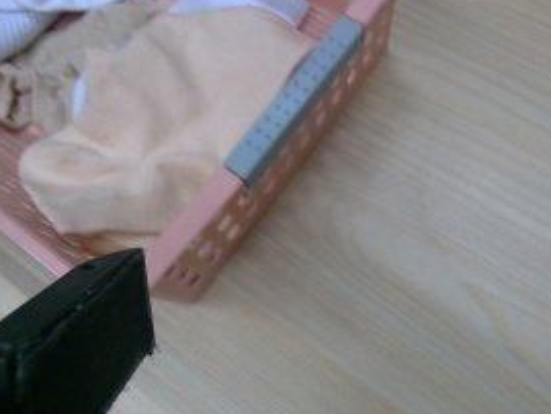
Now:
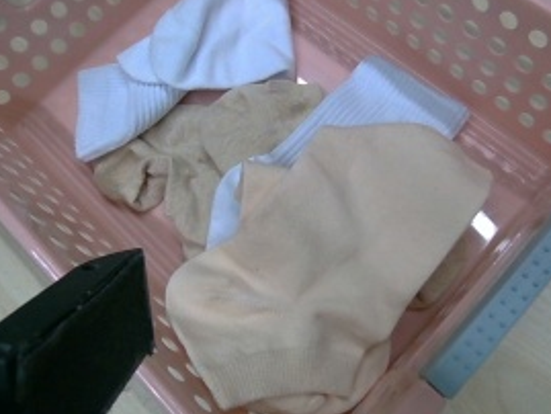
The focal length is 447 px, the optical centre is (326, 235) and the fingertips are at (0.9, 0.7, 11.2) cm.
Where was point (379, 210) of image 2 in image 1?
[215, 75]
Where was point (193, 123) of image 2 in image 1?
[60, 46]
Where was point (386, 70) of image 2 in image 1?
out of view
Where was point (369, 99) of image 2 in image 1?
[216, 1]
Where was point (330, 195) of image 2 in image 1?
[165, 64]
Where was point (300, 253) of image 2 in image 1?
[140, 115]
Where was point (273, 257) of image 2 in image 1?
[117, 122]
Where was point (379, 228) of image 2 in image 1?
[216, 91]
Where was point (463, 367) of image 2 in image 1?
[256, 150]
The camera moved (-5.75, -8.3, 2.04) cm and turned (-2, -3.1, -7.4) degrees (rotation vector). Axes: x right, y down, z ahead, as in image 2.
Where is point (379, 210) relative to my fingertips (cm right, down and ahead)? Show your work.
Same point in image 1: (215, 75)
Lens distortion: small
Without the rotation = (215, 75) rotated by (2, 3.1, 7.4) degrees = (261, 47)
Shift in y = 47 − 210 = -163 px
Pixels from centre = 47 − 235 = -188 px
Depth = (focal length × move down − pixels from centre × move ahead) / shift = (447 × (-8.3) − (-188) × 2.04) / (-163) = (-3710.1 − (-383.52)) / (-163) = -3326.58 / (-163) = 20.4 cm
Right of the camera = (x − centre x) × depth / focal length = (379 − 326) × 20.4 / 447 = 2.4 cm
Down from the camera = (y − centre y) × depth / focal length = (210 − 235) × 20.4 / 447 = -1.1 cm
From the fingertips = (right, down, depth) − fingertips = (2.4, -1.1, 20.4) − (0.9, 0.7, 11.2) = (1.5, -1.8, 9.2) cm
Between the fingers? no
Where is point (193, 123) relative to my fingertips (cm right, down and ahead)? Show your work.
Same point in image 1: (60, 46)
Lens distortion: small
Without the rotation = (60, 46) rotated by (2, 3.1, 7.4) degrees = (115, 2)
Shift in y = 2 − 123 = -121 px
Pixels from centre = 2 − 235 = -233 px
Depth = (focal length × move down − pixels from centre × move ahead) / shift = (447 × (-8.3) − (-233) × 2.04) / (-121) = (-3710.1 − (-475.32)) / (-121) = -3234.78 / (-121) = 26.7 cm
Right of the camera = (x − centre x) × depth / focal length = (193 − 326) × 26.7 / 447 = -7.9 cm
Down from the camera = (y − centre y) × depth / focal length = (123 − 235) × 26.7 / 447 = -6.7 cm
From the fingertips = (right, down, depth) − fingertips = (-7.9, -6.7, 26.7) − (0.9, 0.7, 11.2) = (-8.8, -7.4, 15.5) cm
Between the fingers? no
